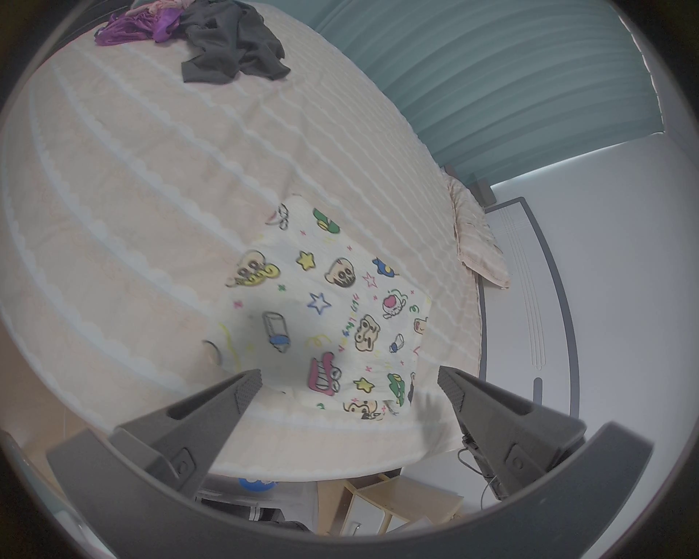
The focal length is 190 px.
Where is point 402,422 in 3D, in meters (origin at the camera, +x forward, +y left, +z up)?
(0.301, -0.103, -0.273)

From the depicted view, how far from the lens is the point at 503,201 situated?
1.09 meters

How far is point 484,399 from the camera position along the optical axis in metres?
0.05

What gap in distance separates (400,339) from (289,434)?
0.651 ft

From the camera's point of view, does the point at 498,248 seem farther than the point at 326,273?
Yes

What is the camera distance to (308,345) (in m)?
0.19

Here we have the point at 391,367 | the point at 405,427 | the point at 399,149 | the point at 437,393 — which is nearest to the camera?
the point at 391,367

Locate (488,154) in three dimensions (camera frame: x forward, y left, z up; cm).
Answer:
(110.4, -109.8, 98.9)

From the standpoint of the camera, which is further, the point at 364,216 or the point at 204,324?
the point at 364,216

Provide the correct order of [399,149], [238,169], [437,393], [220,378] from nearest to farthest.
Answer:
[220,378] → [238,169] → [437,393] → [399,149]

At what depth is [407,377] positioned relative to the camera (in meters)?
0.25

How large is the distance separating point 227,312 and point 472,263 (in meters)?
0.94

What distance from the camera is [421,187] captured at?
2.071ft

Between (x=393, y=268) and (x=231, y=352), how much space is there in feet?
1.02

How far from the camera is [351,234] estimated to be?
0.31 m

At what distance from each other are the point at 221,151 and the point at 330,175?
0.18 meters

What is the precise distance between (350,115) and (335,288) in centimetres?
51.3

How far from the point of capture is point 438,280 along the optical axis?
52.3cm

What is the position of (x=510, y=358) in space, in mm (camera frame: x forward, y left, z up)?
(660, -739, -360)

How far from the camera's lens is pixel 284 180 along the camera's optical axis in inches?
9.43

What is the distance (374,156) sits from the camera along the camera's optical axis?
442 mm

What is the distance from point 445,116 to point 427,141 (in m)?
0.24

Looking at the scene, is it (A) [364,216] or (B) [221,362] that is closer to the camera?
(B) [221,362]
